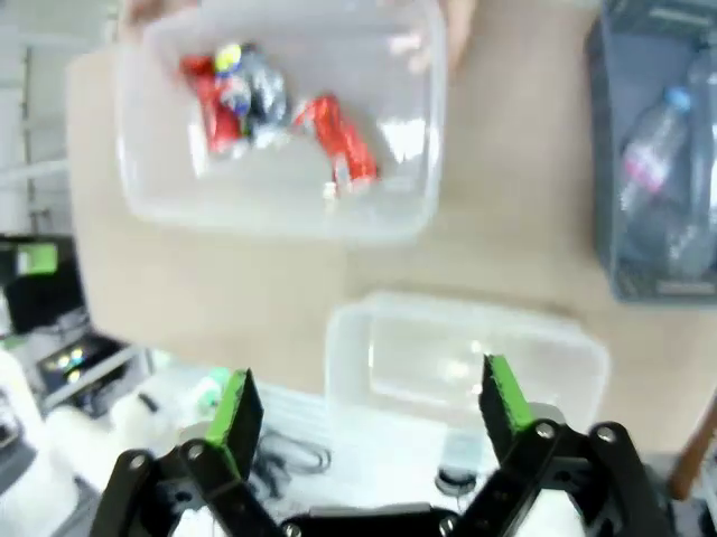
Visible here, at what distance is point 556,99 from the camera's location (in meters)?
0.40

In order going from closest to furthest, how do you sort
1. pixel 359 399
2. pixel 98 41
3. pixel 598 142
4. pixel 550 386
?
pixel 598 142 < pixel 550 386 < pixel 359 399 < pixel 98 41

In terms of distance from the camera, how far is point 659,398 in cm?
46.0

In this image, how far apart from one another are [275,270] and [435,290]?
0.764ft

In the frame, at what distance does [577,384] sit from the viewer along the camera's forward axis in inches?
19.54

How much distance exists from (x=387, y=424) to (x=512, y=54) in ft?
1.68

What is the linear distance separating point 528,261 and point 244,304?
423 millimetres

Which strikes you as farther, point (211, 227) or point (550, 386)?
point (211, 227)

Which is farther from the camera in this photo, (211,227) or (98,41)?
(98,41)

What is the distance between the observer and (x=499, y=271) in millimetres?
488

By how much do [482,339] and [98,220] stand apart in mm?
731

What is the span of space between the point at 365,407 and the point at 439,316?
0.18 meters

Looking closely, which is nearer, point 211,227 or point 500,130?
point 500,130

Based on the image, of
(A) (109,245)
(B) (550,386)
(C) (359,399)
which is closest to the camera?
(B) (550,386)

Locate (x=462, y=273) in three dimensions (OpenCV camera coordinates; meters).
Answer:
(0.130, -0.004, 0.503)

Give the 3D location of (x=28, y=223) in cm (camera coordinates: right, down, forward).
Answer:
(-206.9, -33.7, 194.4)

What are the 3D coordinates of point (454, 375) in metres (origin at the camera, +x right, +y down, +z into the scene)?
(0.134, 0.138, 0.551)

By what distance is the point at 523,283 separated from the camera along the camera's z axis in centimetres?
48.2

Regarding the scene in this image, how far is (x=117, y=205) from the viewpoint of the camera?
66.3 centimetres

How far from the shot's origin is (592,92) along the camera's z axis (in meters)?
0.37

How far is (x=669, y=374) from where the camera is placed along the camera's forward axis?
0.45m

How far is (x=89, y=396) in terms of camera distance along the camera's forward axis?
1963mm

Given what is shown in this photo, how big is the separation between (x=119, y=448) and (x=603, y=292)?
818mm
